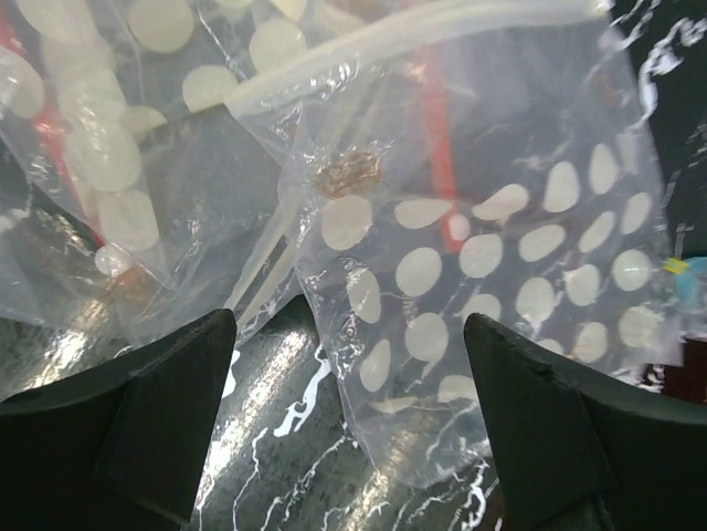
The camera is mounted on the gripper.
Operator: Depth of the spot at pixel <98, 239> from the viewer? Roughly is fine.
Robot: 0.20 m
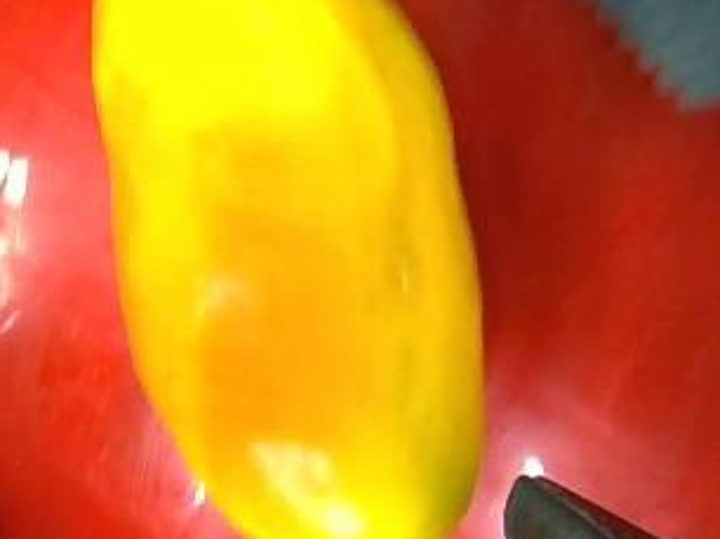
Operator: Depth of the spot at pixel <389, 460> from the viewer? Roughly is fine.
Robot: 0.14 m
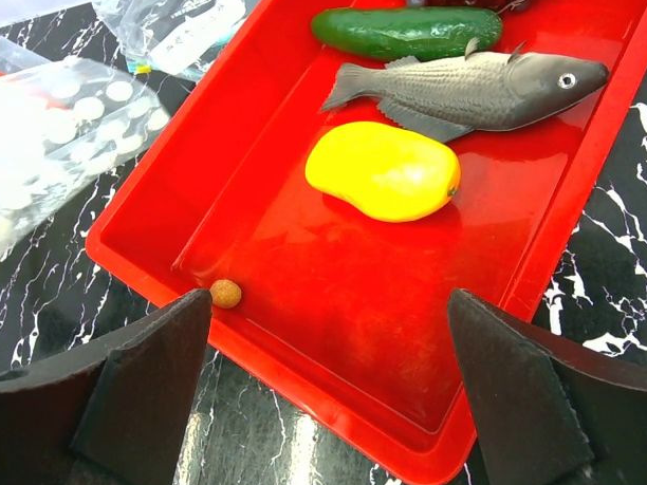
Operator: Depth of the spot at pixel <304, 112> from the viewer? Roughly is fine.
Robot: 0.39 m
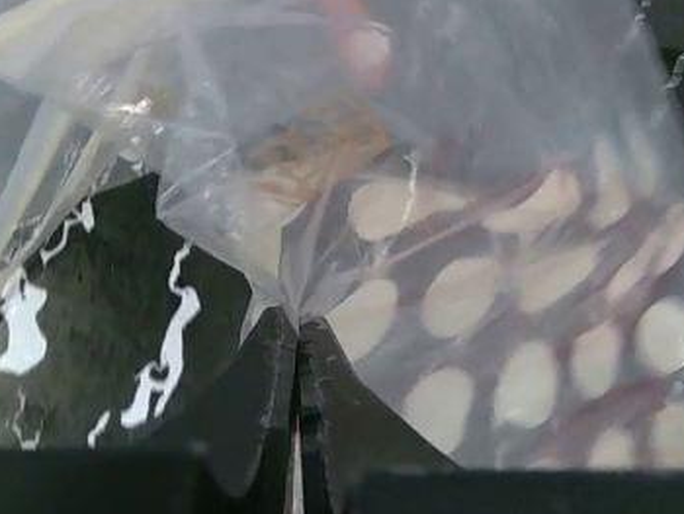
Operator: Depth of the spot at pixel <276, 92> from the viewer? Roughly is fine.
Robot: 0.25 m
